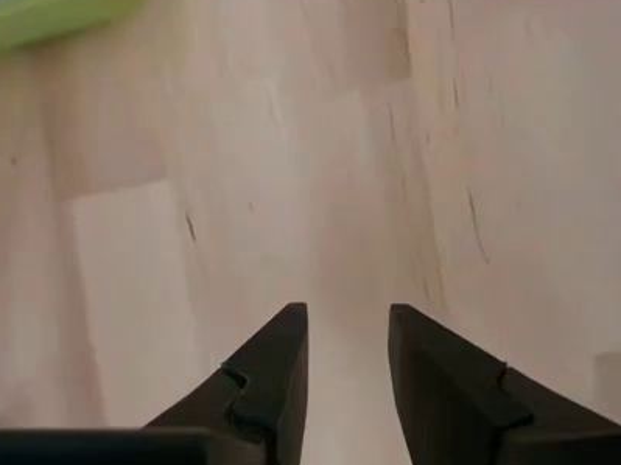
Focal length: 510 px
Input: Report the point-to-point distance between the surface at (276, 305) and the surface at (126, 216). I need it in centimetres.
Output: 6.6 centimeters
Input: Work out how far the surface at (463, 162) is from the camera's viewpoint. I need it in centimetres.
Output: 17.7 centimeters
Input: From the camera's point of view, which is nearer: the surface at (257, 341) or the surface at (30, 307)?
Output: the surface at (257, 341)
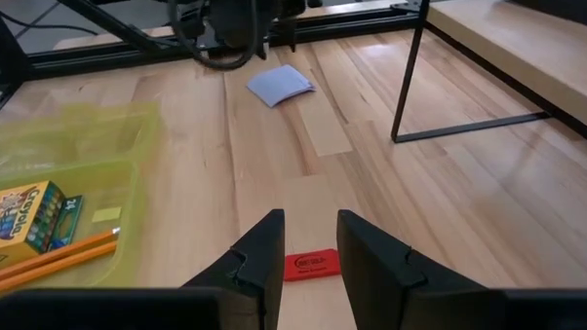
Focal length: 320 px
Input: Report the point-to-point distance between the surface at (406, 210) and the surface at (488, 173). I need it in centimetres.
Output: 10.3 centimeters
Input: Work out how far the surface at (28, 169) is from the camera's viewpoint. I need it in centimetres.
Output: 35.2 centimeters
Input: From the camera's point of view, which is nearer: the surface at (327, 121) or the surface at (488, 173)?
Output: the surface at (488, 173)
